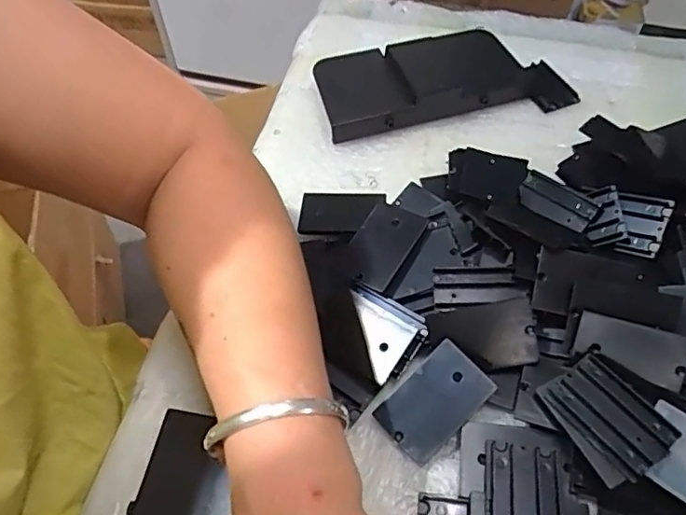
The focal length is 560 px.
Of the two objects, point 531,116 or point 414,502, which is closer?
point 414,502

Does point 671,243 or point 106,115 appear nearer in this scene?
point 106,115

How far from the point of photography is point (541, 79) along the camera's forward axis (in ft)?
1.518

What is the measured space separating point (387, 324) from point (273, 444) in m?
0.116

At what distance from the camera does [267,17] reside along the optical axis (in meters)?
1.624

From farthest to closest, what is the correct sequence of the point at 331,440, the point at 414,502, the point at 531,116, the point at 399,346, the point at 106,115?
the point at 531,116
the point at 399,346
the point at 414,502
the point at 106,115
the point at 331,440

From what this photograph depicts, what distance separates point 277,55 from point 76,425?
1.533 m

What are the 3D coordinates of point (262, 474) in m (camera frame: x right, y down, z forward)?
(-0.027, 0.075, 0.195)

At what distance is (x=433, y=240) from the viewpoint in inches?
13.05

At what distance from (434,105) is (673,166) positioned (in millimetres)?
170

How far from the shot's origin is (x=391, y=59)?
432mm

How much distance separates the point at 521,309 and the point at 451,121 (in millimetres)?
191

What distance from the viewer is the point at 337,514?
7.59 inches

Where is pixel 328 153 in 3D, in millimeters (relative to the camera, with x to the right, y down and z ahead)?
(-10, -76, 411)

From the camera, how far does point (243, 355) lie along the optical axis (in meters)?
0.223

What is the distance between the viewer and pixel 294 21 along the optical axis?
61.53 inches

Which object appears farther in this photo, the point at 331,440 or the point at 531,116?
the point at 531,116

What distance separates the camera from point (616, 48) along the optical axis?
488 millimetres

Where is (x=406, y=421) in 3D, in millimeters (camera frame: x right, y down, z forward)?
(32, 82, 280)

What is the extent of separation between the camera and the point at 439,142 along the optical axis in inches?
16.44

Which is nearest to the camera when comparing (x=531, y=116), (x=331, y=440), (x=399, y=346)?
(x=331, y=440)

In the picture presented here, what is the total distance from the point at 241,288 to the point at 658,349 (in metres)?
0.208

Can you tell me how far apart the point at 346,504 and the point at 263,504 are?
0.029m
